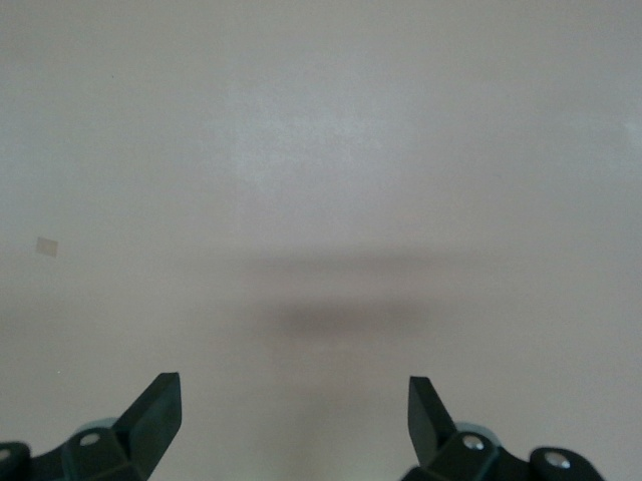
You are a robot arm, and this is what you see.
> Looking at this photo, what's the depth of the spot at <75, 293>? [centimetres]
56.7 centimetres.
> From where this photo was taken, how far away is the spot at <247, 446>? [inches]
23.5 inches.
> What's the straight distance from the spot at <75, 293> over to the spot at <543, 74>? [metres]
0.735 metres.
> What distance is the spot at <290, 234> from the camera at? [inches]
21.9 inches.
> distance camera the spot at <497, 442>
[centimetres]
59.6 centimetres.
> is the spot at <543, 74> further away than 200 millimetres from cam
Yes.
